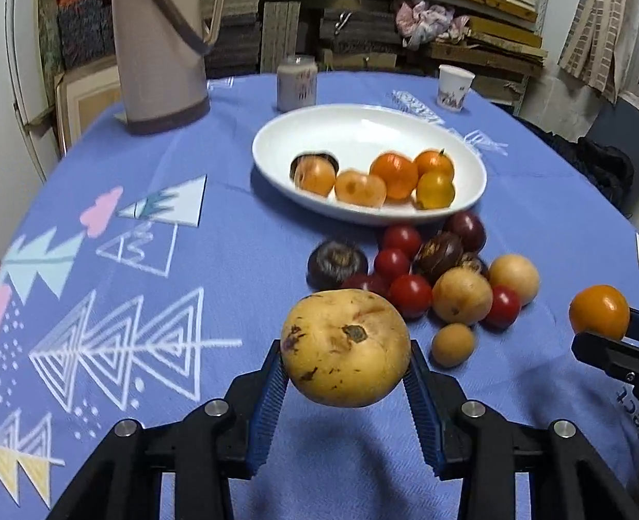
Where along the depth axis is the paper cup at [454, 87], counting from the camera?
I'd estimate 508mm.
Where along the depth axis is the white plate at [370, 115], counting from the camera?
I'd estimate 416mm.
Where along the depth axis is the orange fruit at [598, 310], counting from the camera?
I'd estimate 115mm.
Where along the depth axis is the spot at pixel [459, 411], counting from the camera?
I'd estimate 72mm.
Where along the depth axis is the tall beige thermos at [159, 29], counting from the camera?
I'd estimate 329mm.
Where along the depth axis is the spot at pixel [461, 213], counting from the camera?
I'd estimate 249mm.
